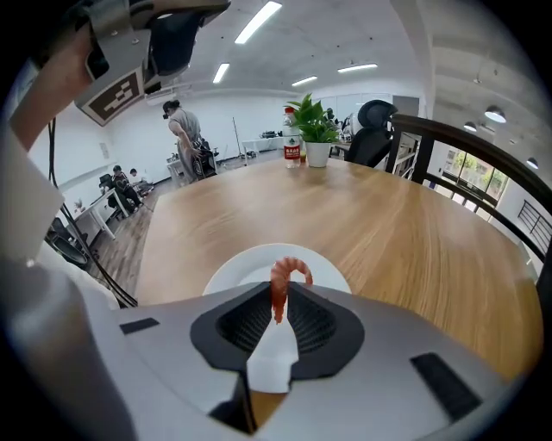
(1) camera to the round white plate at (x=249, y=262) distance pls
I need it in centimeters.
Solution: About 16.5 cm
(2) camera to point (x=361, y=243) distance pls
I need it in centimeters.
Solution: About 18.4 cm
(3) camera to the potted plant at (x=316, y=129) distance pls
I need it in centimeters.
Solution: About 42.1 cm
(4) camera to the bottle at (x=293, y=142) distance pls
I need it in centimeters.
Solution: About 45.3 cm
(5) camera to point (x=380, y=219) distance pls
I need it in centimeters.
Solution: About 22.4 cm
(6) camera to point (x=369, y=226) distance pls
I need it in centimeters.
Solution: About 21.1 cm
